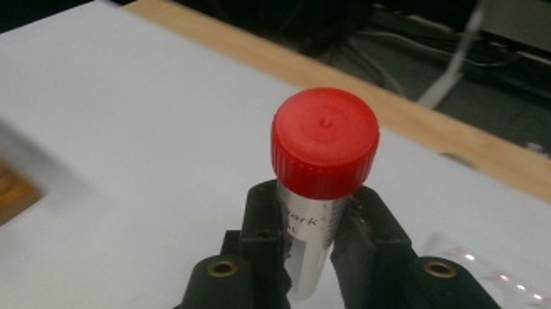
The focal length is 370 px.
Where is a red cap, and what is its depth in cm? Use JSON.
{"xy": [325, 128], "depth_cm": 6.8}
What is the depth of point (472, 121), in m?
1.406
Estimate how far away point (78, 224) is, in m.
0.284
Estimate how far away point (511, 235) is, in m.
0.299
